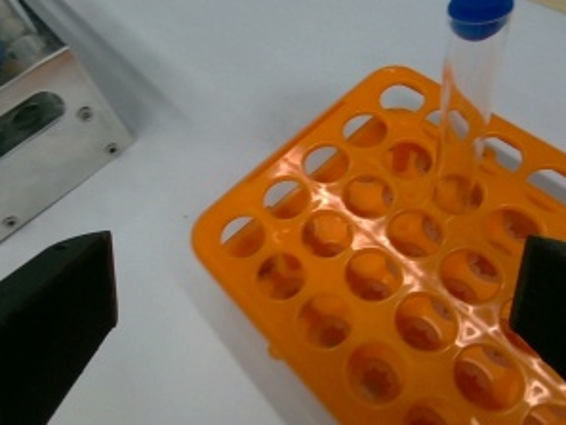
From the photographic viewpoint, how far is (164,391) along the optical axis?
18.2cm

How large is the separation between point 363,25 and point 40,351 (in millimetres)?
269

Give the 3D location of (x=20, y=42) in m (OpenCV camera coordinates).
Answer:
(-0.131, -0.085, 0.201)

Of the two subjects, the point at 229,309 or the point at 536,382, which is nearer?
the point at 536,382

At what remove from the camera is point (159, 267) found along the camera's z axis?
21.2 centimetres

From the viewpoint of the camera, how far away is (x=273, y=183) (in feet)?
0.546

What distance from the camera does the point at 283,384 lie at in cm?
17.5

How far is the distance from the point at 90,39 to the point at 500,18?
1.022 ft

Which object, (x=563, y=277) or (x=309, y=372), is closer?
(x=563, y=277)

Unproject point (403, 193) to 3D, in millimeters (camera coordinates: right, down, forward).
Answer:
(44, -7, 155)

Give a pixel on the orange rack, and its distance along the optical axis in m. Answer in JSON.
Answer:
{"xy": [399, 271], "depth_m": 0.142}

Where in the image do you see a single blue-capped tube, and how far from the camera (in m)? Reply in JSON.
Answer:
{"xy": [471, 71], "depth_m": 0.111}

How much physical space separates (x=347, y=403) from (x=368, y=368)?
13 mm

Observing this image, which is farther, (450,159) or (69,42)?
(69,42)

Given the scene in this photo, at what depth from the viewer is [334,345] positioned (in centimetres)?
13.6

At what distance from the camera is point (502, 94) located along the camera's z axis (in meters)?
0.228

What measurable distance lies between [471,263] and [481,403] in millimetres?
44

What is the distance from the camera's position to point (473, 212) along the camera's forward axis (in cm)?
14.8

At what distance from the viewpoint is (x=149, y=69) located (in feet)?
0.946
